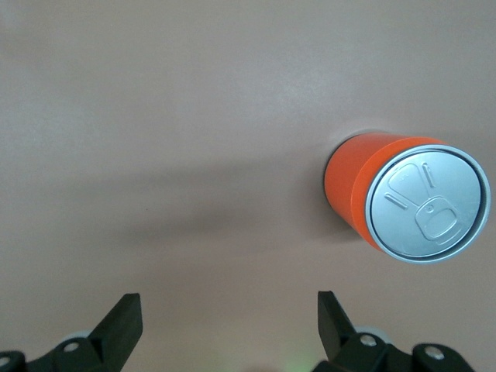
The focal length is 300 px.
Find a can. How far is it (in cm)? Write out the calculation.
Location: (414, 194)
Edges: (378, 249), (433, 139)
Apparent size = sqrt((433 - 378)^2 + (249 - 139)^2) = 123 px
True size: about 16.2 cm
Depth = focal length * true size / apparent size = 300 * 16.2 / 123 = 39.5 cm
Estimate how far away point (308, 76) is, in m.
0.554
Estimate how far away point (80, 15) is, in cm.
53.6
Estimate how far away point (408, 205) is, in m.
0.395
